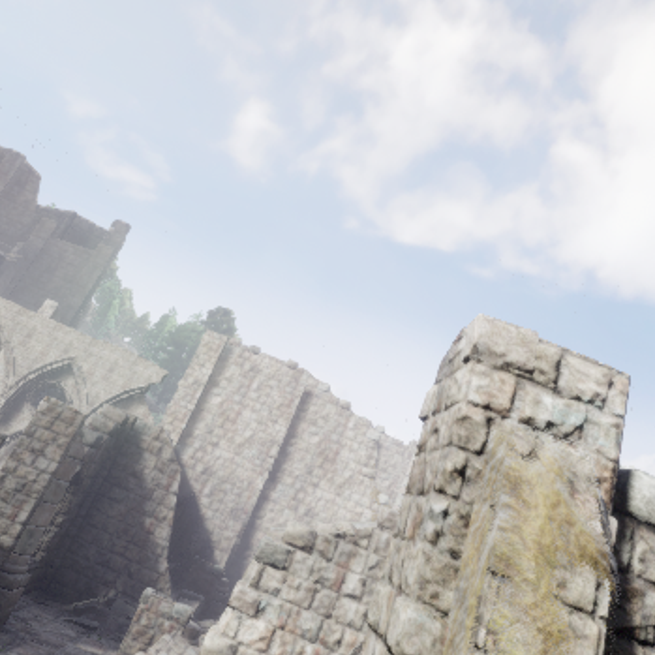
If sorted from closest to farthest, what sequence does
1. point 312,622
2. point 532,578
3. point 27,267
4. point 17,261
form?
point 532,578, point 312,622, point 17,261, point 27,267

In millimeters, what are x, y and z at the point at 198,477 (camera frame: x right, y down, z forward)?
(-6518, 7502, 32923)

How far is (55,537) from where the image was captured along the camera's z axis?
2118cm

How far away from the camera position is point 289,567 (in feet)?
43.3

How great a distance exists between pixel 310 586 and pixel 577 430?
31.9 ft

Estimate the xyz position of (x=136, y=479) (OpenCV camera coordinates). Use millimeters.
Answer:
(-6770, 5288, 23139)

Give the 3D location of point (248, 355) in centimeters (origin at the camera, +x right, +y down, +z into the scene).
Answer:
(-428, 139, 3459)

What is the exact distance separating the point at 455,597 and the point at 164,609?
14460 millimetres

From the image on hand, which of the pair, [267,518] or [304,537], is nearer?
[304,537]

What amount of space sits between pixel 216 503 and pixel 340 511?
6.35 meters

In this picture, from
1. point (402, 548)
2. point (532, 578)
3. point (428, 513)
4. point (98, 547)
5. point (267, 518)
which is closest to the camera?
point (532, 578)

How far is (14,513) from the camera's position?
683 inches

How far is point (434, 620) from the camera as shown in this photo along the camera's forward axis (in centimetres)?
436

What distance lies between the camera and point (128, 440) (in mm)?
23476

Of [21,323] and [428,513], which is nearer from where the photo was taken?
[428,513]

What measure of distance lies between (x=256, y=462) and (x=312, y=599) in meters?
20.1

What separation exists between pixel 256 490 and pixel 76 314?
1298 inches

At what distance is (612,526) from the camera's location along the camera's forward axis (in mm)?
4559

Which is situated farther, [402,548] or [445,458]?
[402,548]

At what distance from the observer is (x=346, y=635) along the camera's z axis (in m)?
13.0

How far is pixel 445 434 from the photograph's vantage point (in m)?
5.03

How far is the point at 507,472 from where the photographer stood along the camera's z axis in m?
4.18

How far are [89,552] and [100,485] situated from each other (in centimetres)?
216
